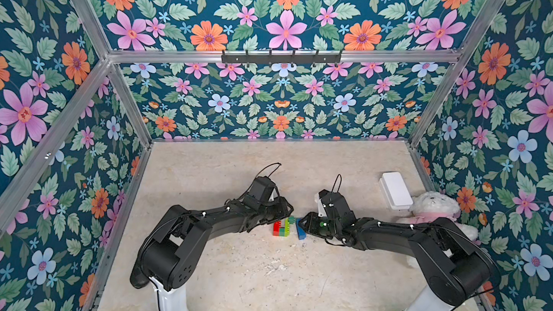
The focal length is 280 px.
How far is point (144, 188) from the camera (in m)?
1.08
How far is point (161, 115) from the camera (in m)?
1.16
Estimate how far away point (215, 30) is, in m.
0.89
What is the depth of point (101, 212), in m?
0.96
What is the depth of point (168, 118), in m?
1.17
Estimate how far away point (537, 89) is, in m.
0.71
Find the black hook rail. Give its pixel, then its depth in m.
(225, 59), 0.929 m
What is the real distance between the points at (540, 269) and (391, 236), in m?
0.45
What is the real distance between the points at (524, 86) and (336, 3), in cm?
55.4
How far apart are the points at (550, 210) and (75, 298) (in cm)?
129.9
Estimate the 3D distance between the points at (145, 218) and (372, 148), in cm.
95.1
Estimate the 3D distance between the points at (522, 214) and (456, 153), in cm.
30.4
